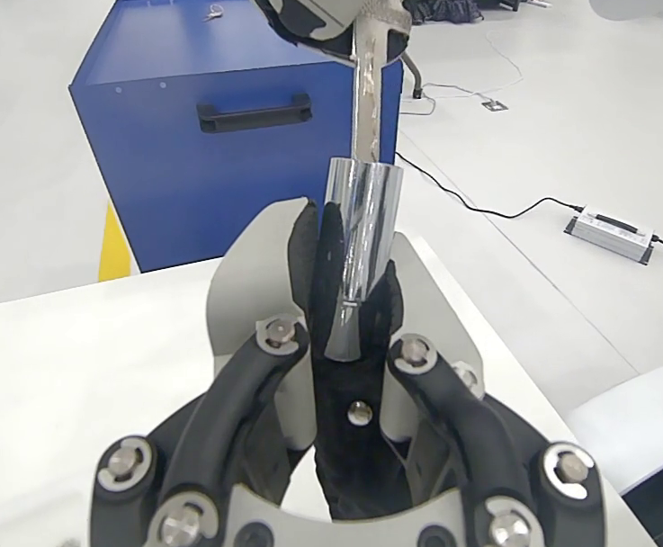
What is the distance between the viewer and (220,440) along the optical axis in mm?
74

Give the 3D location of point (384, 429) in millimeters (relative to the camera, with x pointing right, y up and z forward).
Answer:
(12, -34, 95)

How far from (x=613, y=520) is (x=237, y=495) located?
399 millimetres

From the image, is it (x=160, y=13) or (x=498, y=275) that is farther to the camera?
(x=498, y=275)

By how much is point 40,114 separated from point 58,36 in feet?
4.969

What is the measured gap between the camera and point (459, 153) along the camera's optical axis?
2.063 meters

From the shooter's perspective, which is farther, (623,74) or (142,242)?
(623,74)

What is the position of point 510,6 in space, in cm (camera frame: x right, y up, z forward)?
(197.1, 293.1, 440.4)

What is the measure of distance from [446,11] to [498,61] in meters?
1.279

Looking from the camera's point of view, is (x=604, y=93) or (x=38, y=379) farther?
(x=604, y=93)

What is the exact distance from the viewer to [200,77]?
0.501m

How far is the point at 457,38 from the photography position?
349.5 centimetres

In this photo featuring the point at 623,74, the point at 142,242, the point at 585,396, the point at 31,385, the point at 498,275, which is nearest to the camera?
the point at 31,385

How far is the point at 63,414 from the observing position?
0.420 metres

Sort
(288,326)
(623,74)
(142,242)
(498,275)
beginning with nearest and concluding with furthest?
(288,326) < (142,242) < (498,275) < (623,74)

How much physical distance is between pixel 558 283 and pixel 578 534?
1.536m

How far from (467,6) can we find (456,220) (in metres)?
3.371

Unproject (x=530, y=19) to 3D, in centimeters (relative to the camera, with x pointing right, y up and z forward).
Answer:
(194.6, 248.1, 391.5)

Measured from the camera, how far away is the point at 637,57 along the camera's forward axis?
3090 mm

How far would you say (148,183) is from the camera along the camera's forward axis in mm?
557

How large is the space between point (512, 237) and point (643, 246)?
44.1cm

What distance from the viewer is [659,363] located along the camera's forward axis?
1.186 metres

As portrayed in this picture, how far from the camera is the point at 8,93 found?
2472mm
